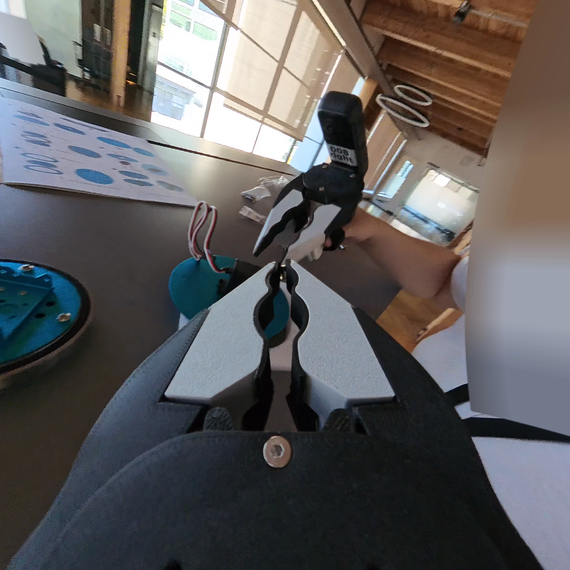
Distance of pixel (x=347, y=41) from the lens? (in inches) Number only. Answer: 166.9
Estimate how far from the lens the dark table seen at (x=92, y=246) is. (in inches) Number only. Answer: 8.8
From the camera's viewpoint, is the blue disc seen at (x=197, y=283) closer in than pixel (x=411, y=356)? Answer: No.
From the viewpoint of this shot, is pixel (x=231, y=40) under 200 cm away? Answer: No.
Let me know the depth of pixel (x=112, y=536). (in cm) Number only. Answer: 4.0
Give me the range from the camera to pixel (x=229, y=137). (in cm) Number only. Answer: 426.1
